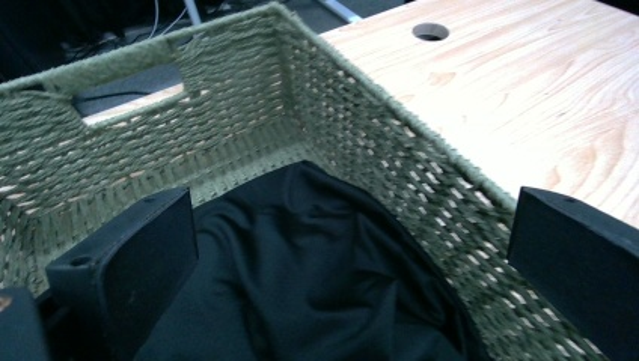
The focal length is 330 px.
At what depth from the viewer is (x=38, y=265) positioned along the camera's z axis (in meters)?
0.28

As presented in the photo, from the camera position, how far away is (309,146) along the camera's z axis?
0.38 metres

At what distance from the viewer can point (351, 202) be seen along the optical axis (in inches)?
13.10

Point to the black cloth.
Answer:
[302, 277]
